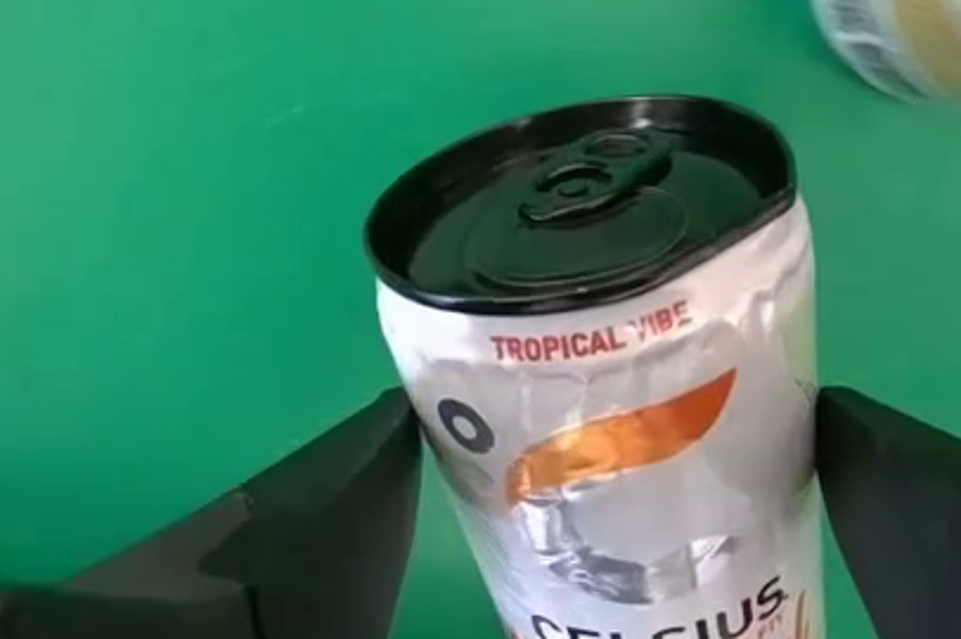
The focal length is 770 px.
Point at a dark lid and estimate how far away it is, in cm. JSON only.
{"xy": [564, 209], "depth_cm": 9.4}
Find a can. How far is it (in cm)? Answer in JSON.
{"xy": [592, 256], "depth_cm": 8.4}
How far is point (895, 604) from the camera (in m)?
0.087
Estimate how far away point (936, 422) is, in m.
0.194
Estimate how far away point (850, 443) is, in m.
0.096
